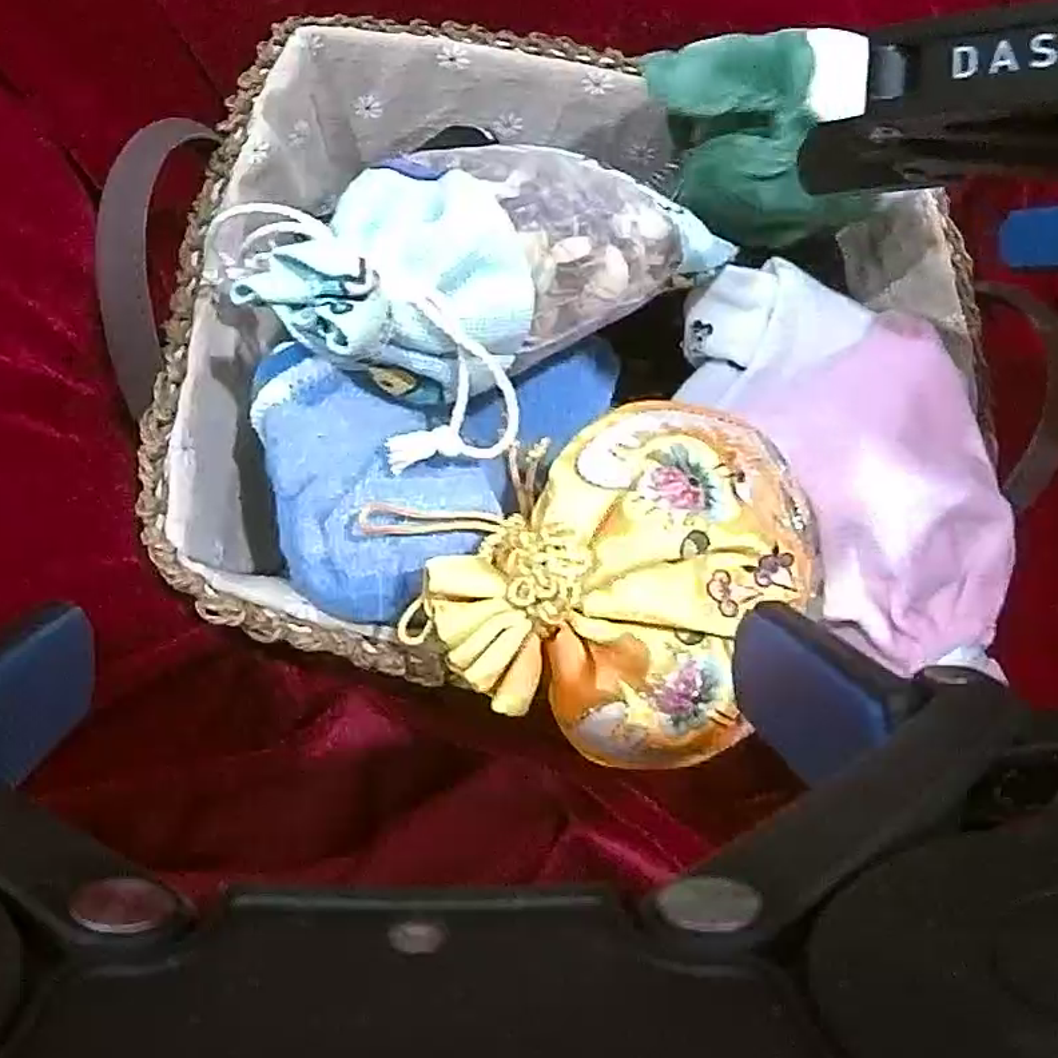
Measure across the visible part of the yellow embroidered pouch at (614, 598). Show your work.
Actual size ≈ 6.1 cm
Opposite edges: (552, 710), (719, 413)
Size in pixels = √((719 - 552)² + (710 - 413)²) = 341 px
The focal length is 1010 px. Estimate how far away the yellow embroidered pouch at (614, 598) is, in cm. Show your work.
Distance = focal length × actual size / size in pixels = 1010 × 6.1 / 341 = 18.1 cm
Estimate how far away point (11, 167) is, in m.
0.23
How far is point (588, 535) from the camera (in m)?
0.17
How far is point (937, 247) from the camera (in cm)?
23.9
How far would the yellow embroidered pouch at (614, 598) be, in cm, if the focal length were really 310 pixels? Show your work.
Distance = focal length × actual size / size in pixels = 310 × 6.1 / 341 = 5.5 cm
